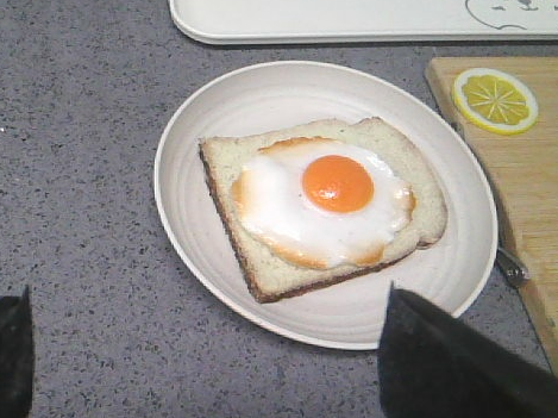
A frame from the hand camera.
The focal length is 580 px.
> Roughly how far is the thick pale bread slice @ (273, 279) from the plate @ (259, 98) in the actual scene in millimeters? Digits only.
138
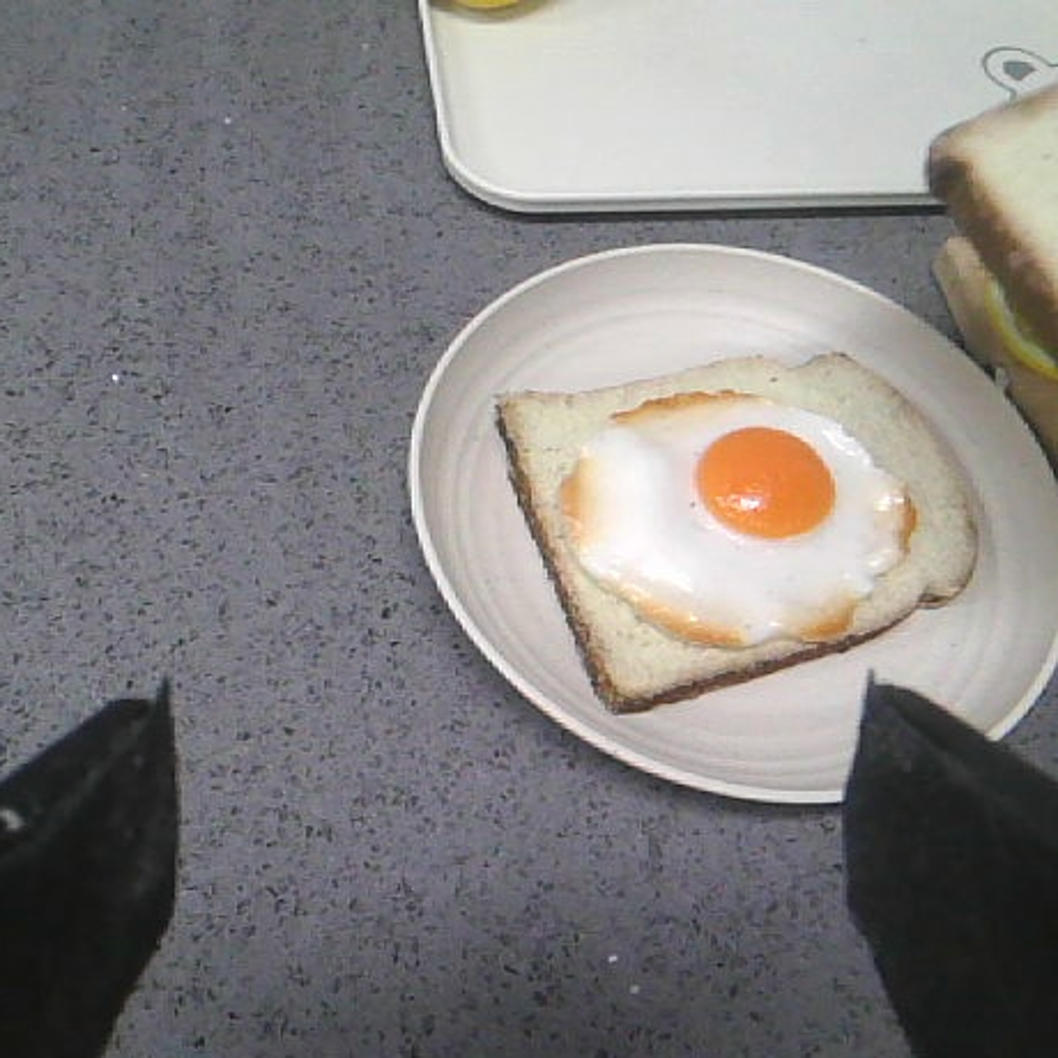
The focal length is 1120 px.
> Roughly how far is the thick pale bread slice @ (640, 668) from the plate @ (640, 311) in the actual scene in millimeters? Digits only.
142
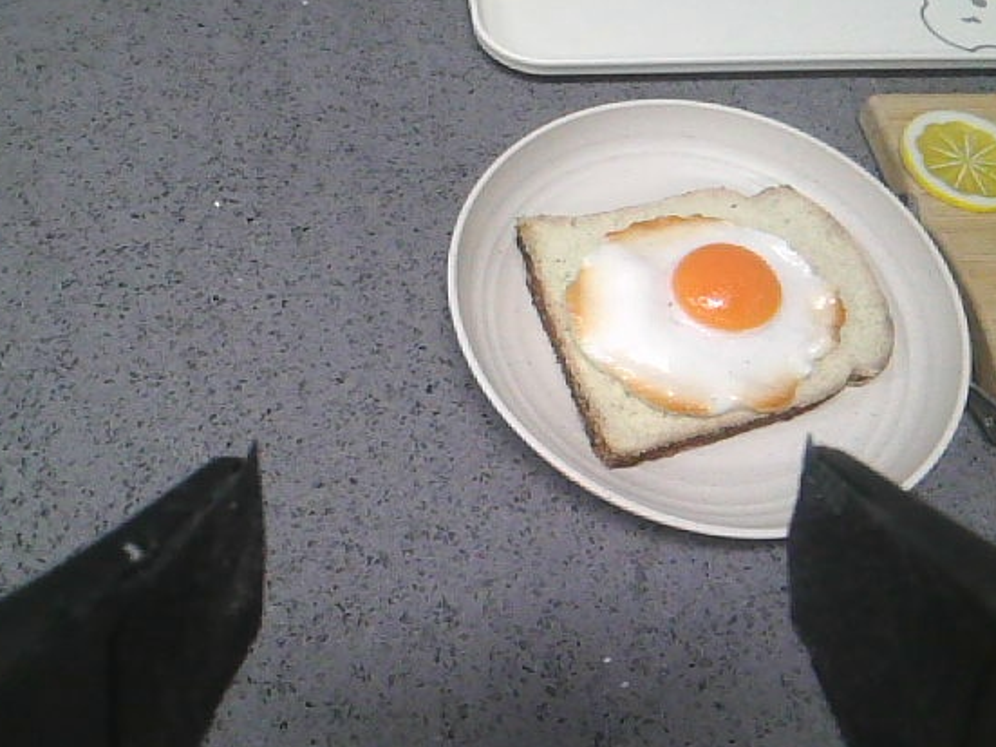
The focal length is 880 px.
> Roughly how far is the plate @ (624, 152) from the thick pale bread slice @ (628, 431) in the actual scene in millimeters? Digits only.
141
